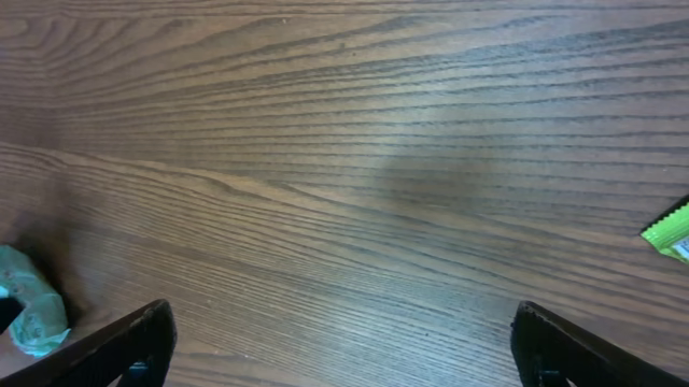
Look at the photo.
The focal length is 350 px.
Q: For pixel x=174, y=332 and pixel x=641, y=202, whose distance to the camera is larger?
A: Pixel x=641, y=202.
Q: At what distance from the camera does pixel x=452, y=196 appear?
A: 23.2 cm.
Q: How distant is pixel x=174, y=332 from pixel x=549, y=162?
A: 21.4 cm.
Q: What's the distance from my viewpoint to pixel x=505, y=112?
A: 21.4 cm.
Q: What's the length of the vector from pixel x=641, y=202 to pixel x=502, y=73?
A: 10.9 cm.
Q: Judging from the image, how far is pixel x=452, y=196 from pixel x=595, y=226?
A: 8.4 cm.
